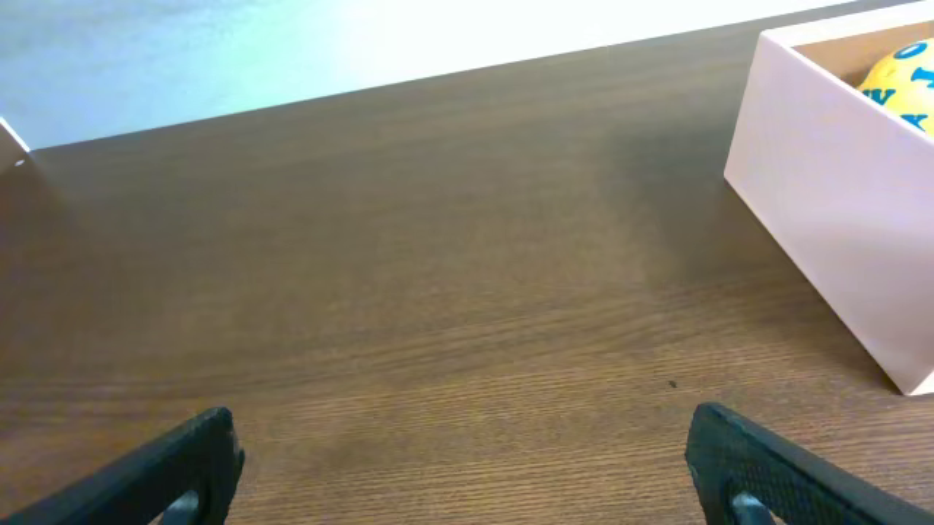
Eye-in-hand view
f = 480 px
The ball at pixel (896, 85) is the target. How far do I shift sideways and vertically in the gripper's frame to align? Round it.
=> right: 24 cm / up: 5 cm
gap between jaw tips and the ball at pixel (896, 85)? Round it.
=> 32 cm
